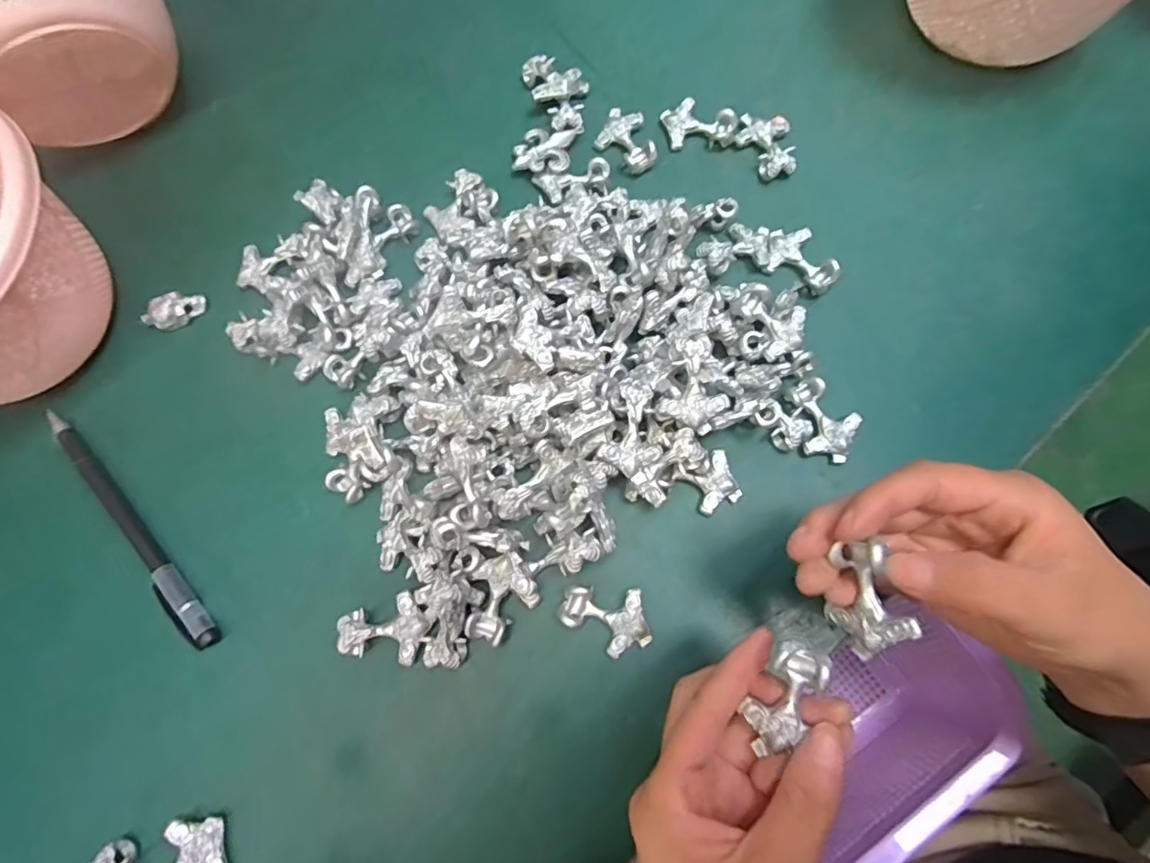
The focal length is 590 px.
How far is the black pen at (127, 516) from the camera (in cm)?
28.9
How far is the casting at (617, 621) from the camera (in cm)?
26.7
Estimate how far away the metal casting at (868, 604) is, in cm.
19.9
